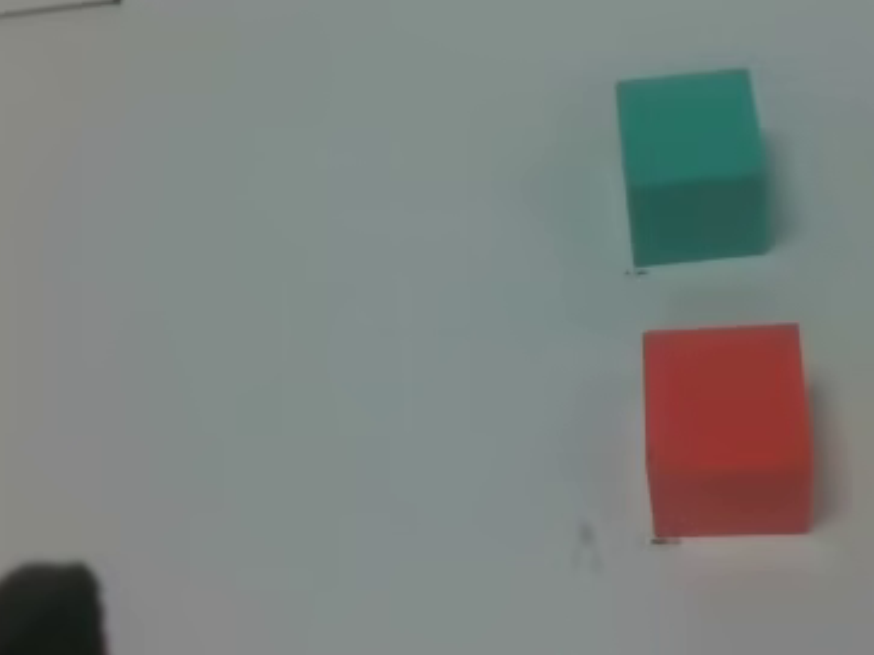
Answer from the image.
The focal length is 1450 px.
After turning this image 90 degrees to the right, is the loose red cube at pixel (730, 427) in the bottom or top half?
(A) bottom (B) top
(A)
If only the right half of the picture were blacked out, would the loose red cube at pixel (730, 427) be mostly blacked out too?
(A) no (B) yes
(B)
